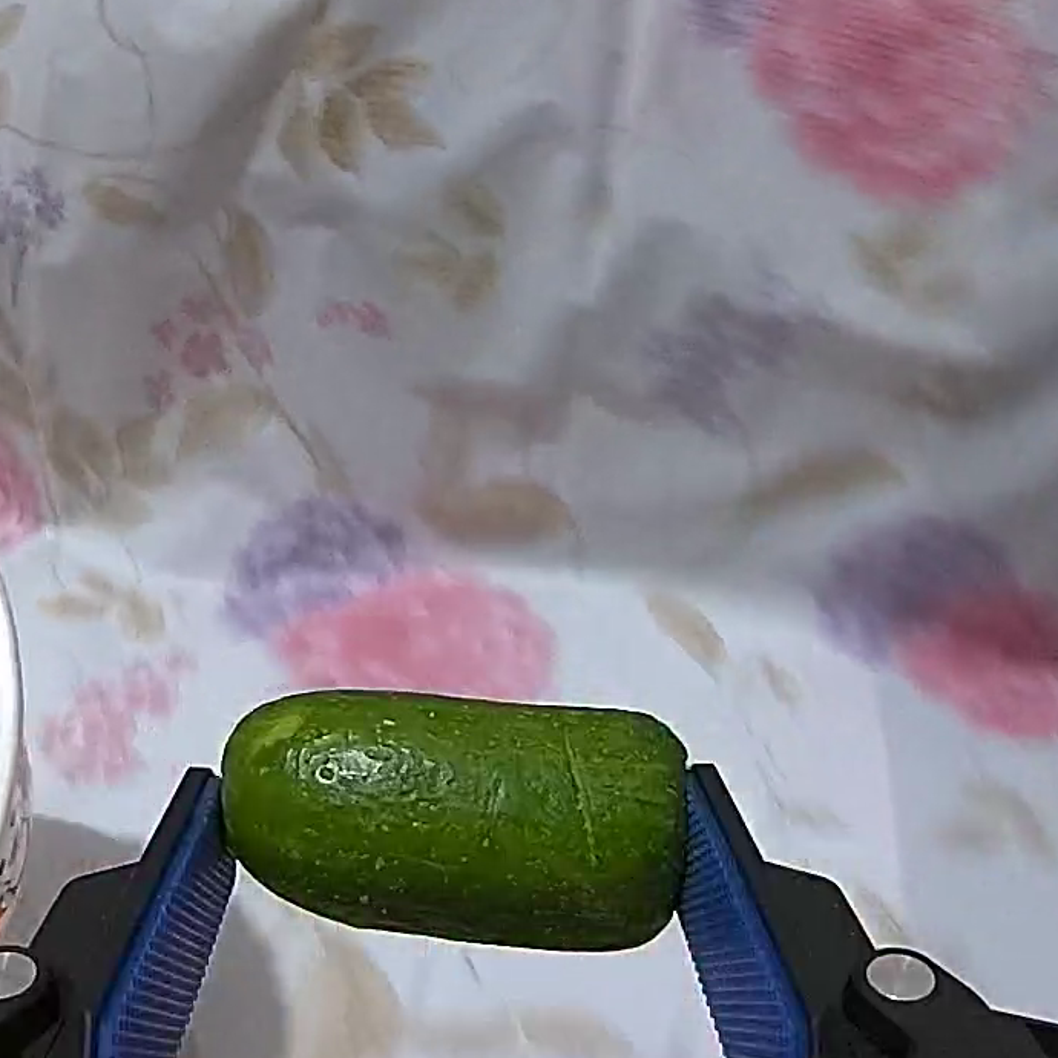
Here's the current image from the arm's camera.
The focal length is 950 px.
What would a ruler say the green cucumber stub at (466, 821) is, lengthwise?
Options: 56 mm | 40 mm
56 mm
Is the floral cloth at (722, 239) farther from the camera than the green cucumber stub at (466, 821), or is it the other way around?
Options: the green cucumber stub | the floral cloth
the floral cloth
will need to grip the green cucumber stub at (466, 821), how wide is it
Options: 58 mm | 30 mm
30 mm
